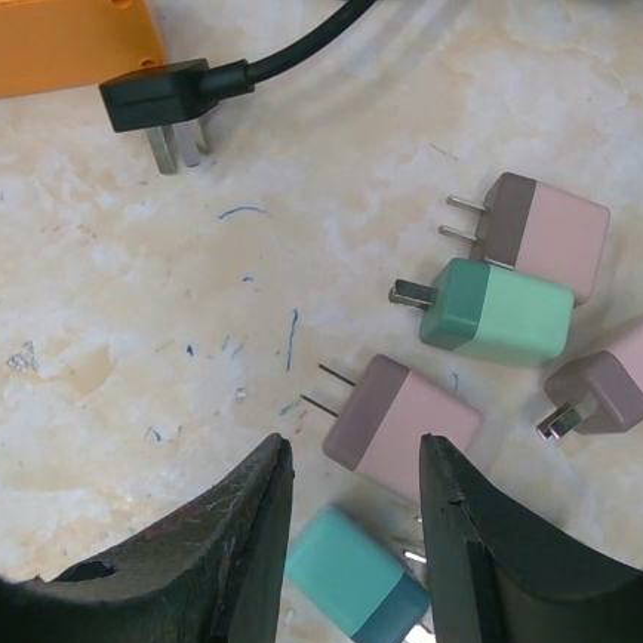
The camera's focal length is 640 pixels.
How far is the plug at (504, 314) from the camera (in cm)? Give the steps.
Real size ≈ 6.2 cm
Opposite edges: (391, 292), (568, 327)
Size in the image = sqrt((568 - 391)^2 + (327 - 292)^2) = 180 px
Depth = focal length * real size / size in the image = 640 * 6.2 / 180 = 22.0 cm
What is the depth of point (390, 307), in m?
0.255
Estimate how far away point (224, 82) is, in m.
0.226
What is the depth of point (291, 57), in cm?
22.8
